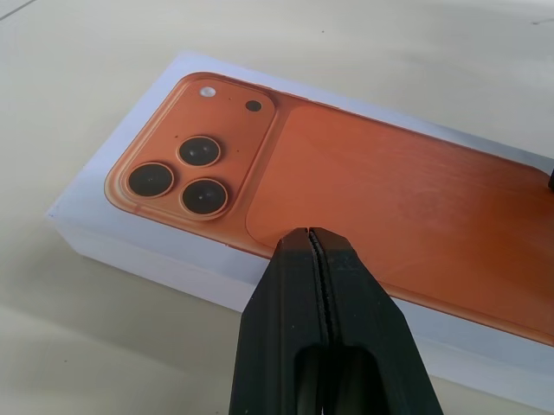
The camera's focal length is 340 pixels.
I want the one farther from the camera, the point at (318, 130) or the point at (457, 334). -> point at (318, 130)
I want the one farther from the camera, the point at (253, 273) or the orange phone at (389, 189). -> orange phone at (389, 189)
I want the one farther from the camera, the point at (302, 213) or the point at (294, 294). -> point at (302, 213)
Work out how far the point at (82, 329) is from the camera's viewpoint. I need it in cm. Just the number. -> 11.2
